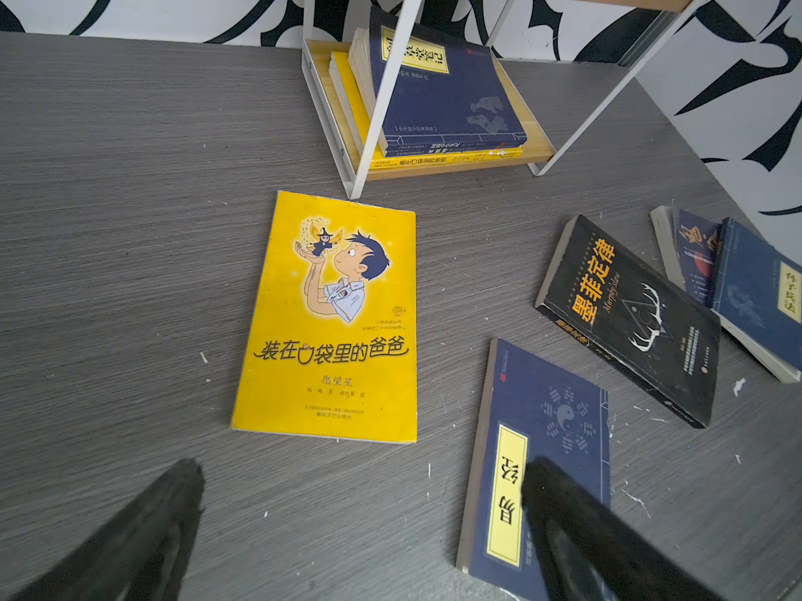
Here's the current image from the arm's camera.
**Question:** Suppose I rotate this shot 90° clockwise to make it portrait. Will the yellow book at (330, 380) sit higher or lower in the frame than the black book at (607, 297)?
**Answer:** higher

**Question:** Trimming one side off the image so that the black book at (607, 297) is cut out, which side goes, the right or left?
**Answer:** right

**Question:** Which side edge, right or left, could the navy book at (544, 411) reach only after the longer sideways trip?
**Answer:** left

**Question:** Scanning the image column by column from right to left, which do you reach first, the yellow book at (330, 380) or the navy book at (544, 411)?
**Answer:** the navy book

